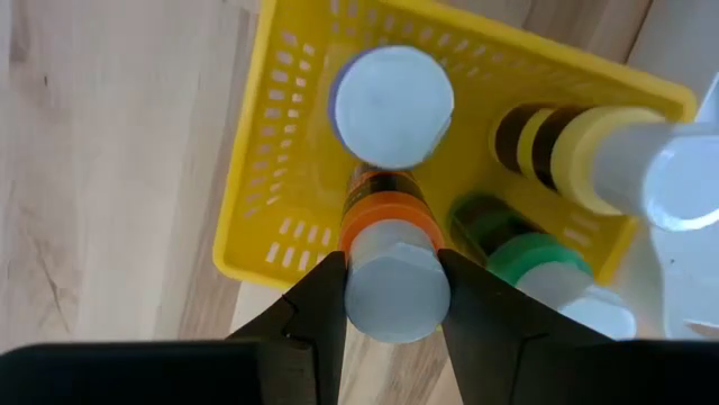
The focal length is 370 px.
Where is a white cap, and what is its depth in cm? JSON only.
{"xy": [398, 286], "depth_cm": 8.6}
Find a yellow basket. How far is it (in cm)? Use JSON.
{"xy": [510, 69], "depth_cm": 14.3}
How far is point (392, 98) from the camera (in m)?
0.081
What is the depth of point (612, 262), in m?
0.141
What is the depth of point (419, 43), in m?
0.144
